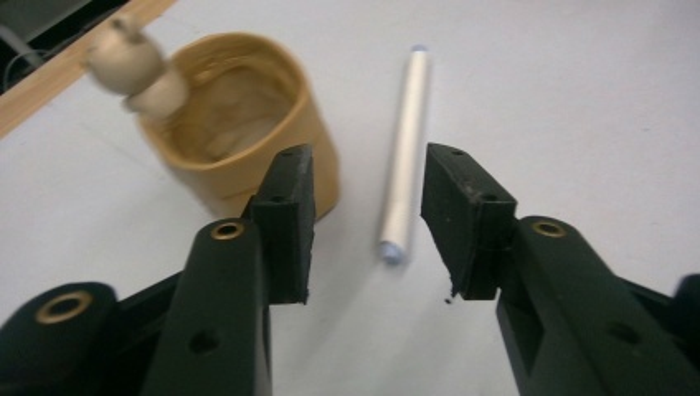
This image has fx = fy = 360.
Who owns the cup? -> Can't tell from the photo.
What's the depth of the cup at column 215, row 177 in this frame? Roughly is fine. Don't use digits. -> twelve centimetres
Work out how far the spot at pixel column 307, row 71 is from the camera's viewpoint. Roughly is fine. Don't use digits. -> twenty-five centimetres
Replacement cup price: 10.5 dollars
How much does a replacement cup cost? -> A replacement cup costs 10.5 dollars.
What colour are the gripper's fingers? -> Black.
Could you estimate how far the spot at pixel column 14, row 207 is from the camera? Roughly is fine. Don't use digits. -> twenty-three centimetres
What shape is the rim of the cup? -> Round.
